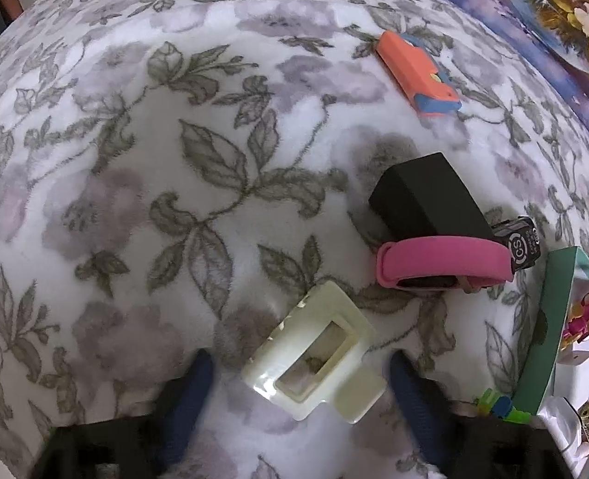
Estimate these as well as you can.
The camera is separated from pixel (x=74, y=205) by 12.7 cm.
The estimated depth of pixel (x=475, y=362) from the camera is 13.3 cm.
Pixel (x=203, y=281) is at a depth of 12.7 cm.
